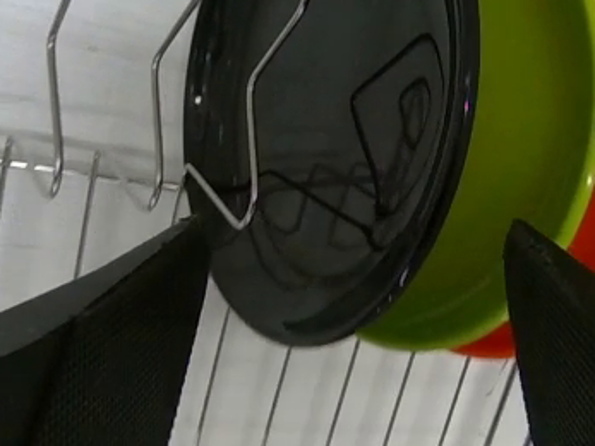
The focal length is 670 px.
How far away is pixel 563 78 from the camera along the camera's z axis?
160 mm

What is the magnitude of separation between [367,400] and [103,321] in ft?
0.91

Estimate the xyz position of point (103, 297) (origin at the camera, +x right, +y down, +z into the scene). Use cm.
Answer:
(-2.7, 1.0, 10.2)

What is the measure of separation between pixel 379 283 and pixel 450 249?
3.2 cm

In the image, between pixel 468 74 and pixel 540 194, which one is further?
pixel 540 194

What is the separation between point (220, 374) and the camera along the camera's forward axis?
1.083ft

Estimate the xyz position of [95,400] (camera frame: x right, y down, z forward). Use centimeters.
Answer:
(-2.6, 2.3, 9.6)

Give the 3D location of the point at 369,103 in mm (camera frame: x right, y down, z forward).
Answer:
(19, -31, 171)

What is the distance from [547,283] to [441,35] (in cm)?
6.9

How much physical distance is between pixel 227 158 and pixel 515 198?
9.7 cm

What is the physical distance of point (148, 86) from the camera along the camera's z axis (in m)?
0.27

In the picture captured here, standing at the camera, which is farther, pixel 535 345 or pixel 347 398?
pixel 347 398

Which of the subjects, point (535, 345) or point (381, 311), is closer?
point (535, 345)

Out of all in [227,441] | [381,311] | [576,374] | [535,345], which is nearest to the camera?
[576,374]

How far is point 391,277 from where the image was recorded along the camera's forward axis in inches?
6.36

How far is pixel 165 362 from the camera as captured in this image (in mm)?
123

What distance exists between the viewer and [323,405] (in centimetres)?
35.0

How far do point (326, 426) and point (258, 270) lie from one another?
17.2cm

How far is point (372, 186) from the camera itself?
173 millimetres

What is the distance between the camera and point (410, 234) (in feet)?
0.52

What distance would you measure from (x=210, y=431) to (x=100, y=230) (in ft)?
0.39

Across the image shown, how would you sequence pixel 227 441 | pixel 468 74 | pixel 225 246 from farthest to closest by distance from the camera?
1. pixel 227 441
2. pixel 225 246
3. pixel 468 74

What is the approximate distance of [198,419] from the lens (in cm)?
33.8
